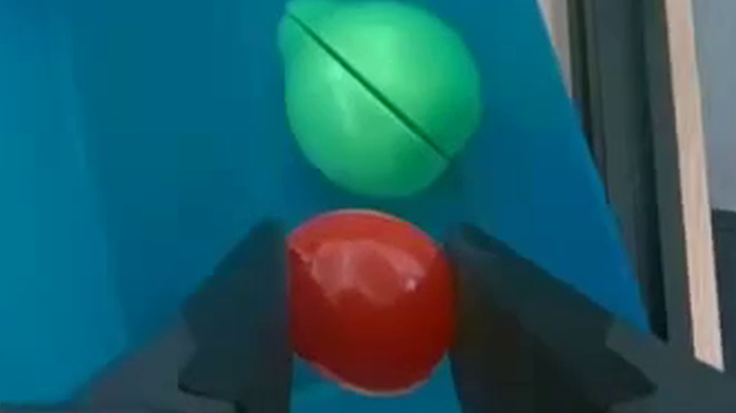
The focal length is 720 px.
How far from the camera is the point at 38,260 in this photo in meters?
0.164

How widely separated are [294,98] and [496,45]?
53mm

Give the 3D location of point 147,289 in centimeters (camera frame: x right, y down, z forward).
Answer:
(-6.4, 2.4, 20.5)

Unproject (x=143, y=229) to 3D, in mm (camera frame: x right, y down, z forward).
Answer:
(-66, 7, 206)

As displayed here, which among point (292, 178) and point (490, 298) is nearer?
point (490, 298)

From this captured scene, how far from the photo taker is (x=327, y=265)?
9.6cm

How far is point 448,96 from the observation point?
17.3cm

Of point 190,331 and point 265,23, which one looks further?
point 265,23

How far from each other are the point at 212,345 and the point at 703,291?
0.556ft

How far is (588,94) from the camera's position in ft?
0.682

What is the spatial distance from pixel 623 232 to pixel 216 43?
0.126 m

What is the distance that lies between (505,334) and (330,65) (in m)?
0.112

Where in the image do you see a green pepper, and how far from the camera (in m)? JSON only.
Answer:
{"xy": [379, 92], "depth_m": 0.170}

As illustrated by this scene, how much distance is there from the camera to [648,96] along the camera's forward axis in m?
0.204

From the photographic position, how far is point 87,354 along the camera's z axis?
17.8cm

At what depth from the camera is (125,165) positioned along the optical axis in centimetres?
20.7

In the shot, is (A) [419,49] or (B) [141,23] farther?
(B) [141,23]

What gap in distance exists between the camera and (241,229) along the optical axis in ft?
0.690
